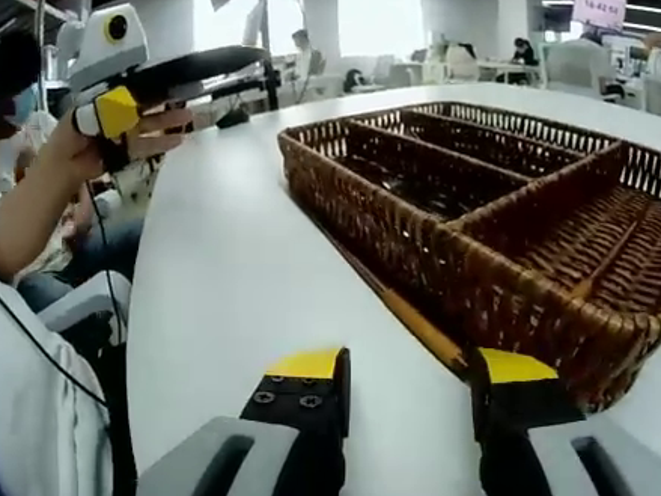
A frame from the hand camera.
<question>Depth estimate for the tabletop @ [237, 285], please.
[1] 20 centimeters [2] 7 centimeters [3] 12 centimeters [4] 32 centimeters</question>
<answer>[1] 20 centimeters</answer>
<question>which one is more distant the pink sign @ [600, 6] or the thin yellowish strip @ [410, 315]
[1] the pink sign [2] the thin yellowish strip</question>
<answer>[1] the pink sign</answer>
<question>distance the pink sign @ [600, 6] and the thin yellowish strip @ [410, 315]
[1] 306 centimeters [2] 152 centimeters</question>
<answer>[1] 306 centimeters</answer>
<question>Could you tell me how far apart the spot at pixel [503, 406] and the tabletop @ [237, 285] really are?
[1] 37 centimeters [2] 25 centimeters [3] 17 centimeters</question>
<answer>[3] 17 centimeters</answer>
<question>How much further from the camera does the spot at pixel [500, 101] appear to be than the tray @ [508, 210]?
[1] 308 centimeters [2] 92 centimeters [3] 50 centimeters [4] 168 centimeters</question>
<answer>[3] 50 centimeters</answer>
